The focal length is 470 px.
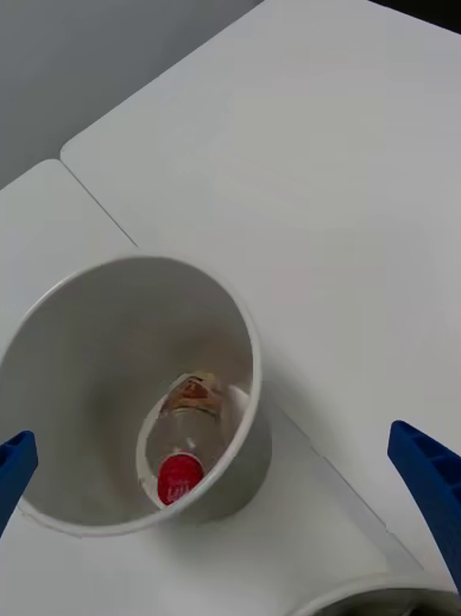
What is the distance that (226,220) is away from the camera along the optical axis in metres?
0.657

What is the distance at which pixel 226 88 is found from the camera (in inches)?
31.30

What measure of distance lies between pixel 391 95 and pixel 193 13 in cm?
118.3

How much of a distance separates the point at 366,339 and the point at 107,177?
19.01 inches

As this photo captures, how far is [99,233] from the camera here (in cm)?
69.9

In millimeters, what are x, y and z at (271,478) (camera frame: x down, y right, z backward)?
(177, 42, -486)

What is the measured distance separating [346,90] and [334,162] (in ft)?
0.492

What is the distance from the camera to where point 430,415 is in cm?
48.0

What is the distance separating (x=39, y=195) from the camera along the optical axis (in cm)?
77.2

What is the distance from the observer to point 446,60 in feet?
2.348

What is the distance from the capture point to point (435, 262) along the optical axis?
1.839 feet

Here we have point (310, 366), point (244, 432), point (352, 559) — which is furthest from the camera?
point (310, 366)

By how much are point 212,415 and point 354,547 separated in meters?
0.184

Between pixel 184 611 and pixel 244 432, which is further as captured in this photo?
pixel 184 611

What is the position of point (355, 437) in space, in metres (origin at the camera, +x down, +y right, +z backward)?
(0.133, 0.129, -0.486)

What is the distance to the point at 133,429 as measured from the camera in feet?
1.623

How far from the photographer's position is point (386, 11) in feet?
2.633

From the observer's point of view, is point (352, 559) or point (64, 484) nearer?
point (64, 484)

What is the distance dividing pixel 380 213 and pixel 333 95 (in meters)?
0.244

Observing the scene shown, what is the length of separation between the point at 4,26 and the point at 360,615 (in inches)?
59.52

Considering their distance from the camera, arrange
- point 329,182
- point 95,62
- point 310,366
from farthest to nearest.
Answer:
point 95,62
point 329,182
point 310,366

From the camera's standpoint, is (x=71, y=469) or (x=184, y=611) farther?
(x=184, y=611)

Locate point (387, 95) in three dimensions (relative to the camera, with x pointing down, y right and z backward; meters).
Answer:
(-0.319, 0.236, -0.706)
